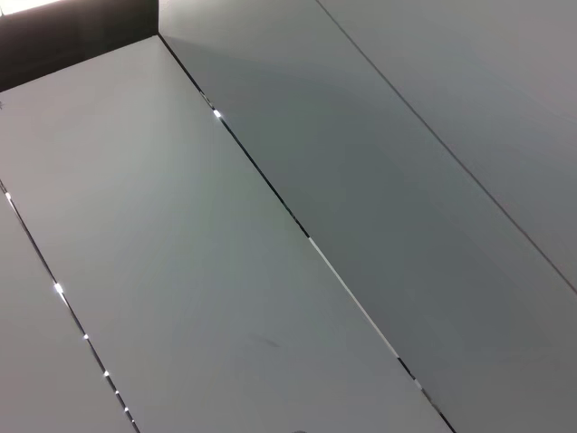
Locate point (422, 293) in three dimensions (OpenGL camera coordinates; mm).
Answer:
(187, -107, -764)

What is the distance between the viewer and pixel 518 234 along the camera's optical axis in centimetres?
58.7

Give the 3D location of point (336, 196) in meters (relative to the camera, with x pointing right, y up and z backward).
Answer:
(0.073, 0.031, -0.831)

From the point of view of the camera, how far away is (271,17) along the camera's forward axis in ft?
2.517

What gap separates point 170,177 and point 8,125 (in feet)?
0.948

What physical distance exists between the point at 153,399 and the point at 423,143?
1.740 ft

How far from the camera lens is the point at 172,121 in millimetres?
1004

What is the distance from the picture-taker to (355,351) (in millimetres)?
879

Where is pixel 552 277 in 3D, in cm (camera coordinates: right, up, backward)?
(27.6, -6.4, -57.5)

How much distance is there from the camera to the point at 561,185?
52.0cm

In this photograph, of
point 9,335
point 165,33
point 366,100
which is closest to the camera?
point 366,100

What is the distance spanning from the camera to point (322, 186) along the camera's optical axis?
33.50 inches

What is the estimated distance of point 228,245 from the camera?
92.5cm

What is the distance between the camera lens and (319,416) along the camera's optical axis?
2.733 ft

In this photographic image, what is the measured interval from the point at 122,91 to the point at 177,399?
555mm

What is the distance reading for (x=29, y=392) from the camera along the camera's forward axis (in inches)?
31.28

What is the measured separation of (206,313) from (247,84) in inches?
14.80

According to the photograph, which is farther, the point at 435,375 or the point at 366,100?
the point at 435,375

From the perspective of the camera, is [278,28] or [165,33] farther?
[165,33]

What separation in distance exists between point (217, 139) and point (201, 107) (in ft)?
0.246

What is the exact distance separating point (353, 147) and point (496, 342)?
31.1cm

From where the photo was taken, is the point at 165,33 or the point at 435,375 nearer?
the point at 435,375

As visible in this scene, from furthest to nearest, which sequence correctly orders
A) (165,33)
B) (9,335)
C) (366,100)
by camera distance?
(165,33) → (9,335) → (366,100)
